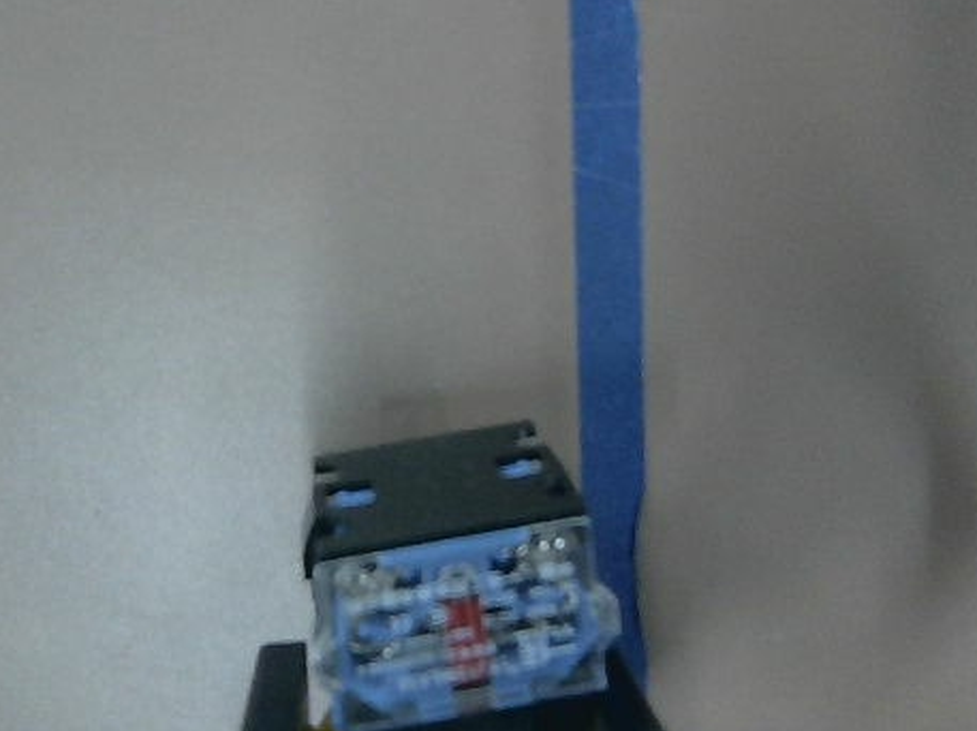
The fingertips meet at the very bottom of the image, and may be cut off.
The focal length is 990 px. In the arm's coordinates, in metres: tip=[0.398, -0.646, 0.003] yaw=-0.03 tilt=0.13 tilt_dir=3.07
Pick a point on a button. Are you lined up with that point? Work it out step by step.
Button: at (462, 631)
Spot straight below the gripper: (437, 702)
Offset right in the image ≈ 0.006 m
Offset up in the image ≈ 0.027 m
Image right, in the arm's axes = (cos(yaw), sin(yaw)) = (cos(-0.03), sin(-0.03)) = (1.000, -0.030)
Image up, in the arm's axes = (-sin(yaw), cos(yaw)) = (0.030, 1.000)
Move = offset right × image right + offset up × image up = 0.006 × (1.000, -0.030) + 0.027 × (0.030, 1.000) = (0.007, 0.027) m
Target = tip + move = (0.398, -0.646) + (0.007, 0.027) = (0.405, -0.619) m
Distance to move = √(0.007² + 0.027²) = 0.028 m
Lined up (within 0.02 m)? 0.028 ≥ 0.02, so no
